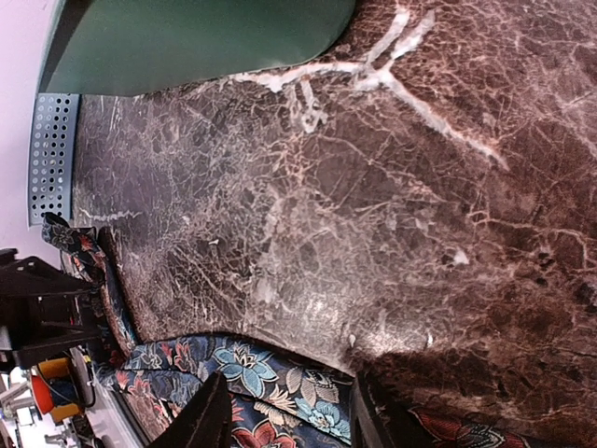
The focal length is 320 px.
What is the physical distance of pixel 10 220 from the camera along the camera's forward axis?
21.33 inches

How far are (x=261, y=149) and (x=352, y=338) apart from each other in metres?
0.079

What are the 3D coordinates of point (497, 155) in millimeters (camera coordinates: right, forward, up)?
(52, 67, 17)

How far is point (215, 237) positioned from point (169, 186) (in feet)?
0.192

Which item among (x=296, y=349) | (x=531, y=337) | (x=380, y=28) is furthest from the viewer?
(x=296, y=349)

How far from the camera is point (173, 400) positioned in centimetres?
18.9

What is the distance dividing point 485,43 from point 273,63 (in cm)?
7.1

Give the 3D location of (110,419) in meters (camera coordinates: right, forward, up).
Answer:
(-0.295, 0.401, -0.320)

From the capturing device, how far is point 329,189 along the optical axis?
4.08 inches

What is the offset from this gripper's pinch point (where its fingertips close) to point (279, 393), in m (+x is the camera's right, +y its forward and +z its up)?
(-0.005, 0.024, -0.017)

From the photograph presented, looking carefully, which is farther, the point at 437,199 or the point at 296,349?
the point at 296,349

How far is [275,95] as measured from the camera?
0.119 meters

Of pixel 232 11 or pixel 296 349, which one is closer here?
pixel 232 11

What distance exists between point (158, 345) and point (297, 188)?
6.50 inches

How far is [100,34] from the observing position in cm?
6.7

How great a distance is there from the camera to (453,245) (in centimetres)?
7.6

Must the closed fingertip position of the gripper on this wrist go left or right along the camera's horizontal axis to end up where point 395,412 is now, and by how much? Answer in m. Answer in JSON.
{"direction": "right", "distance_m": 0.026}

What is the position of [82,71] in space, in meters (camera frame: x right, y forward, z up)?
(-0.093, 0.111, 0.069)

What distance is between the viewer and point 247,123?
0.131m

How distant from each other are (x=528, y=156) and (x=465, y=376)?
2.39 inches

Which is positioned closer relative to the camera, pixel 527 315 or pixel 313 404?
pixel 527 315

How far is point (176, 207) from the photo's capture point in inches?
6.95

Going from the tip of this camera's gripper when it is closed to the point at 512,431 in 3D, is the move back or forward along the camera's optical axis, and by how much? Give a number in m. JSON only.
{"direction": "back", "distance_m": 0.032}

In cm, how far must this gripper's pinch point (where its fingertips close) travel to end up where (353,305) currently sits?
3.3

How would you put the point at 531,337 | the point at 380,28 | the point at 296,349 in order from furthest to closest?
the point at 296,349 → the point at 380,28 → the point at 531,337

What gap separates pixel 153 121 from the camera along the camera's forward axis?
20.1 centimetres

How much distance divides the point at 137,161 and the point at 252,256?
0.148m
